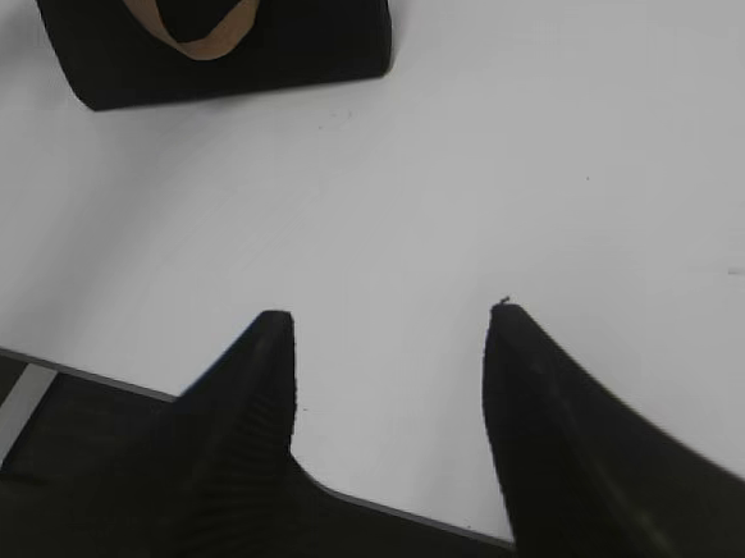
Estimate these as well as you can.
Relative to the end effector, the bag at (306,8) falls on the left.
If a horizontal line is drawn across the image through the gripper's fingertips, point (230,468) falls below it.
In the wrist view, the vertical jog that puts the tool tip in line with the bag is 35 millimeters up.
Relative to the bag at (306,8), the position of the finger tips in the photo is lower.
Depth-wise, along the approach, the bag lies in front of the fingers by 320 millimeters.
